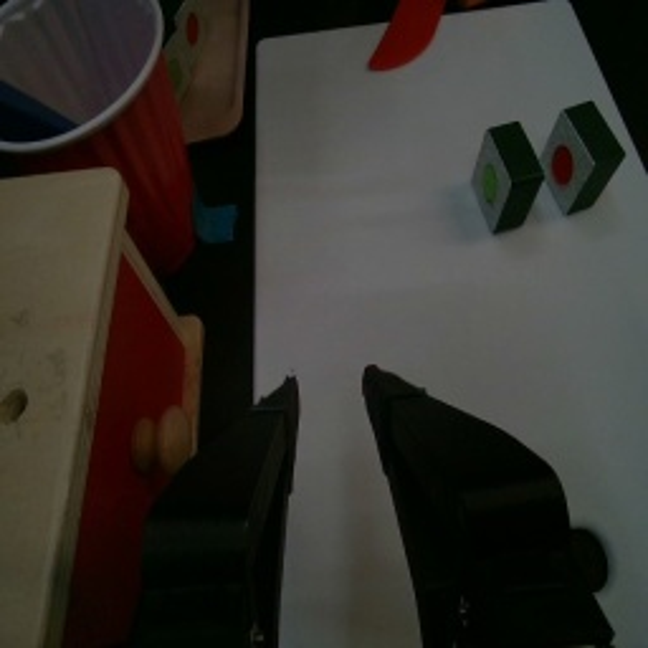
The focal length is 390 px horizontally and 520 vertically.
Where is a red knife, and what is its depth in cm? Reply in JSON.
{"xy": [406, 34], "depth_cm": 31.8}
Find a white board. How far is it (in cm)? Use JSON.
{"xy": [380, 241], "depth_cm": 25.1}
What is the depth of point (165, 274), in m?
0.253
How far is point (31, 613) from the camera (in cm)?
10.2
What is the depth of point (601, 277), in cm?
23.1
